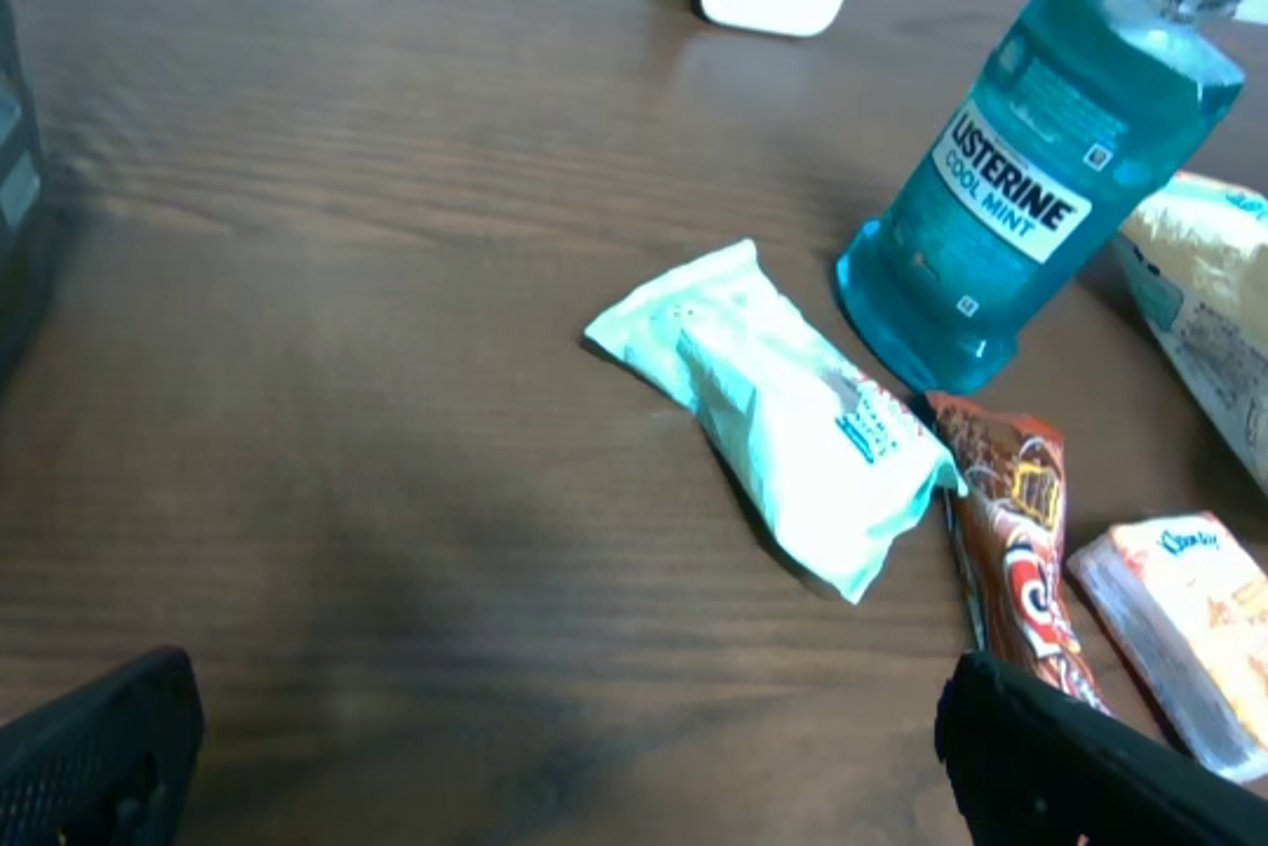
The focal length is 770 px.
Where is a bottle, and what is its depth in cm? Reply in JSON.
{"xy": [1104, 92], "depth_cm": 20.6}
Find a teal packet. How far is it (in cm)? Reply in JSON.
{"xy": [837, 459], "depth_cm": 22.9}
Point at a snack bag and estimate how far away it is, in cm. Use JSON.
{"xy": [1010, 447], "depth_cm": 25.4}
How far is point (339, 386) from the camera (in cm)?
24.6
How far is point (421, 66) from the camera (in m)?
0.362
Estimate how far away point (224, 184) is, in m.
0.289
